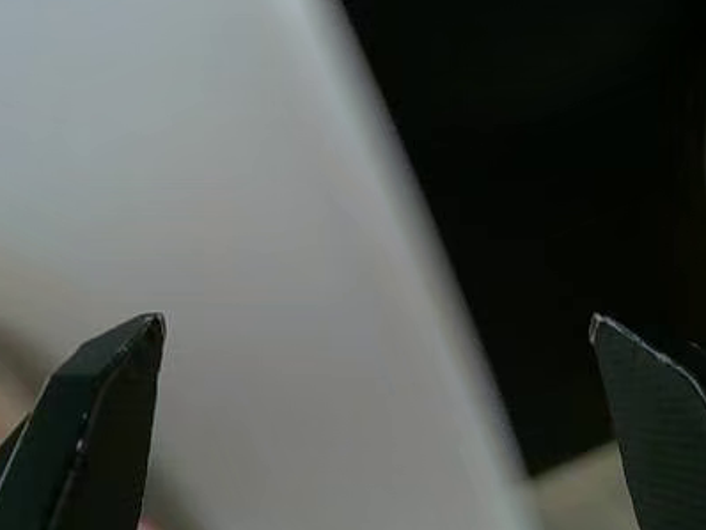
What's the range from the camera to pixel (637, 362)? That's 100 mm.
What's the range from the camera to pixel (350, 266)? That's 310 mm.
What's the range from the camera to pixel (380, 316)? That's 312 mm.
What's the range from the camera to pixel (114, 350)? That's 92 mm.
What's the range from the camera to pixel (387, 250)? That's 304 mm.
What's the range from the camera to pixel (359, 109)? That's 295 mm.
